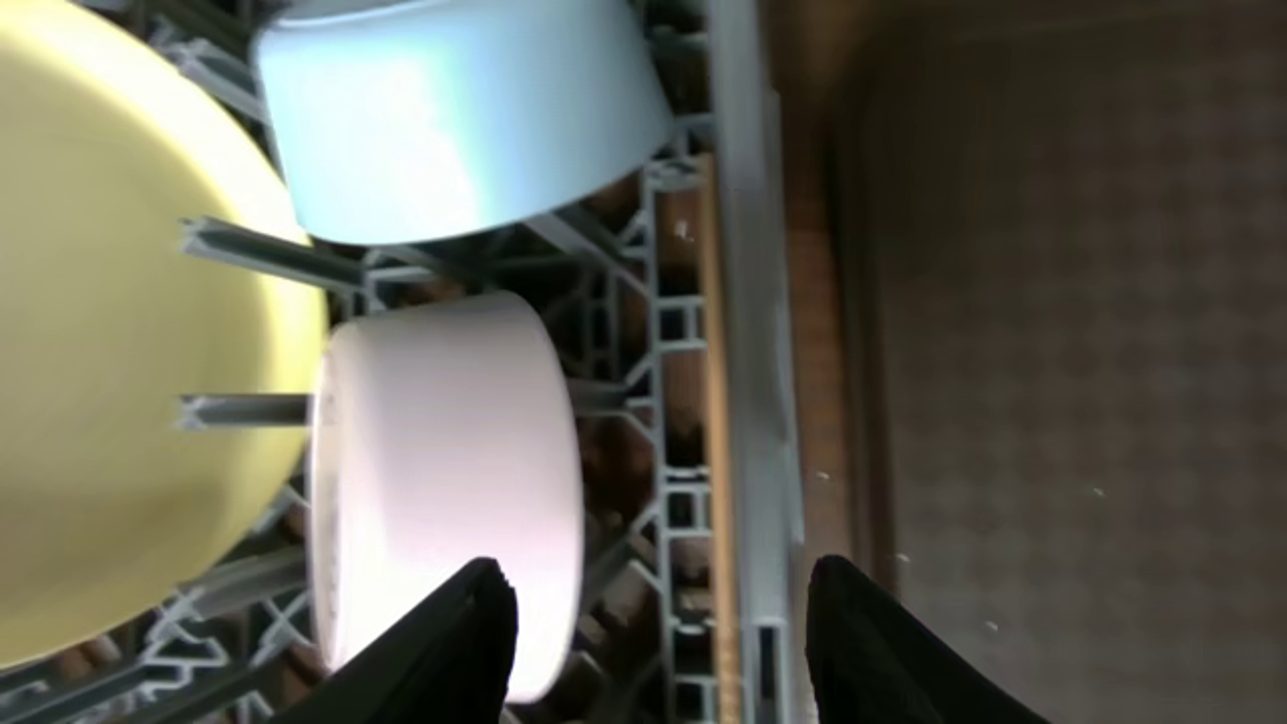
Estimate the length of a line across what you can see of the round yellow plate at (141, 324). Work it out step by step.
True size ≈ 16.8 cm
Edge pixels: (162, 59), (162, 598)
Size in pixels = 598 - 59 = 539 px
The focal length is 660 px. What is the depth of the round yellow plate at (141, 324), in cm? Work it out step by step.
Distance = focal length * true size / size in pixels = 660 * 16.8 / 539 = 20.6 cm
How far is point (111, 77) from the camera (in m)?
0.200
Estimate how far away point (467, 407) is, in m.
0.149
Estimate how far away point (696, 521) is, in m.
0.234
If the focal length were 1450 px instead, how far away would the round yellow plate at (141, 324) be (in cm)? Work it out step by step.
Distance = focal length * true size / size in pixels = 1450 * 16.8 / 539 = 45.2 cm
